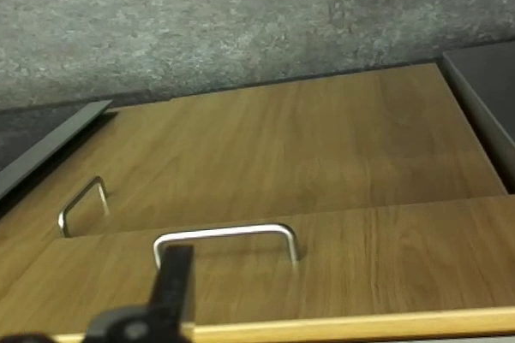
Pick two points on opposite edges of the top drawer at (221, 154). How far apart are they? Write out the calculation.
Actual size: about 53.9 cm
Endpoints: (55, 171), (470, 129)
Apparent size = sqrt((470 - 55)^2 + (171 - 129)^2) = 417 px
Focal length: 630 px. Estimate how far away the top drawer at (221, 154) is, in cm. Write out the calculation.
Depth = focal length * actual size / apparent size = 630 * 53.9 / 417 = 81.4 cm
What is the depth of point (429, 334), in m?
0.38
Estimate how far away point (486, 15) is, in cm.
109.5
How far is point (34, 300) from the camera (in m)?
0.48
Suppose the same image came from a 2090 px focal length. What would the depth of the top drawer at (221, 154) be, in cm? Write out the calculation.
Depth = focal length * actual size / apparent size = 2090 * 53.9 / 417 = 270.1 cm
